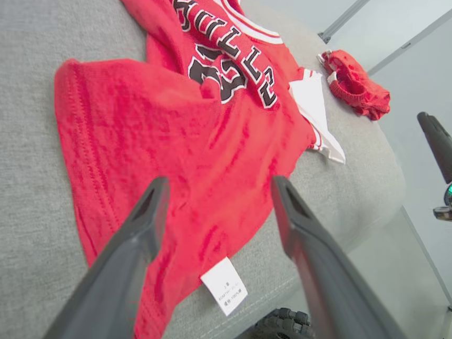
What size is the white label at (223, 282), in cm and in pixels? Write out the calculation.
Physical span ≈ 3.3 cm
Edges: (213, 267), (239, 305)
Apparent span = √((239 − 213)² + (305 − 267)²) = 46 px
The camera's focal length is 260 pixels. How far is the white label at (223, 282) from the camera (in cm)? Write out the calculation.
Distance from the camera = focal length × physical span / apparent span = 260 × 3.3 / 46 = 18.7 cm
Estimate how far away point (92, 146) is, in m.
0.158
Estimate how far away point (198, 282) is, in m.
0.174
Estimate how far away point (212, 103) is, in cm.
19.5
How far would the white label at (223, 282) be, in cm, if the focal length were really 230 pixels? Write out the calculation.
Distance from the camera = focal length × physical span / apparent span = 230 × 3.3 / 46 = 16.5 cm
